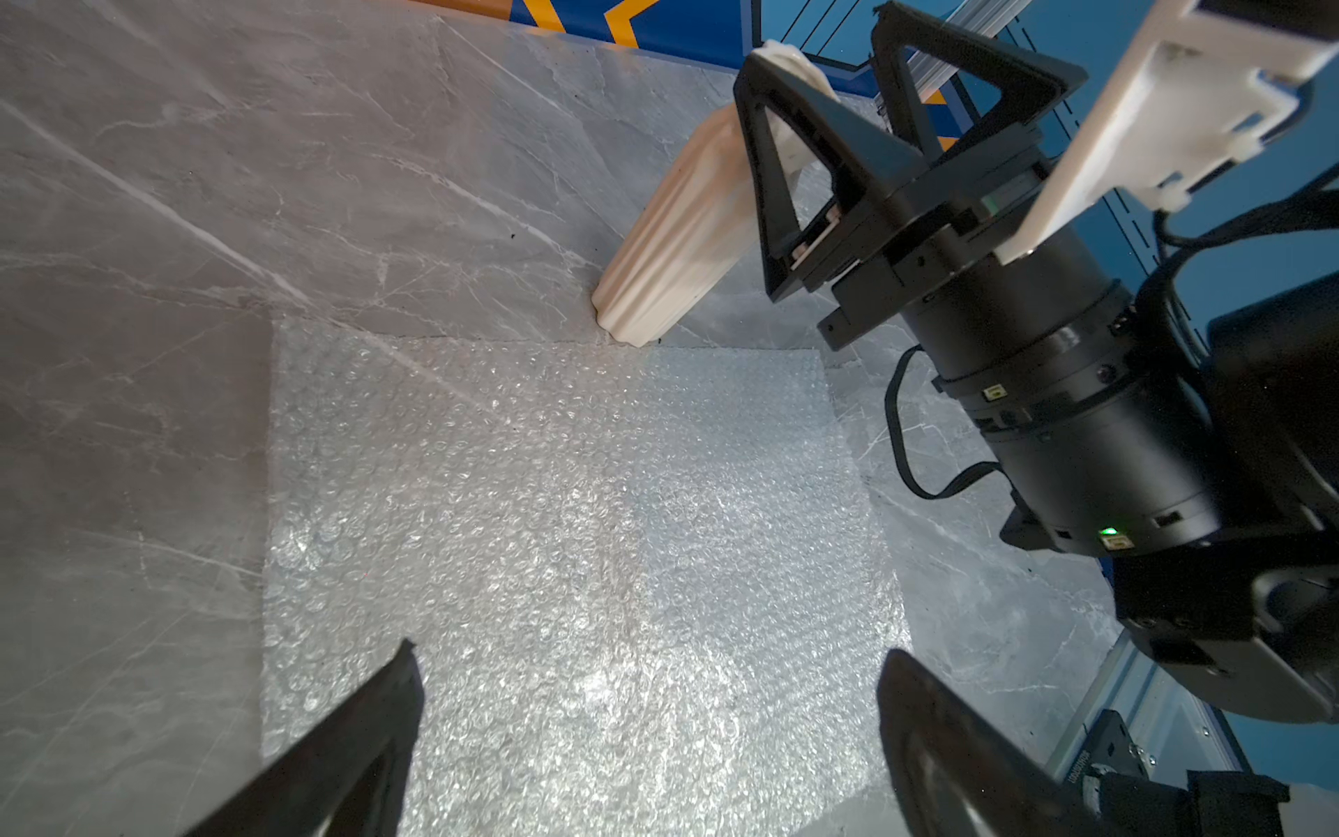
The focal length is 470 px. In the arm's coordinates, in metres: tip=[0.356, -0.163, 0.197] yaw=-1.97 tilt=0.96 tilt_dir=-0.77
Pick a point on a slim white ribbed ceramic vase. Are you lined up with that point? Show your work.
Slim white ribbed ceramic vase: pixel (674, 245)
Where the gripper would land if it went straight down: (500, 645)
Offset right in the picture ≈ 0.055 m
Offset up in the picture ≈ 0.194 m
Picture right, in the arm's axes = (cos(yaw), sin(yaw)) = (cos(-1.97), sin(-1.97)) = (-0.389, -0.921)
Picture up, in the arm's axes = (-sin(yaw), cos(yaw)) = (0.921, -0.389)
Move = offset right × picture right + offset up × picture up = 0.055 × (-0.389, -0.921) + 0.194 × (0.921, -0.389) = (0.157, -0.126) m
Target = tip + move = (0.356, -0.163) + (0.157, -0.126) = (0.513, -0.289) m
Length of the move = √(0.157² + (-0.126)²) = 0.201 m
Lined up (within 0.02 m)? 0.201 ≥ 0.02, so no
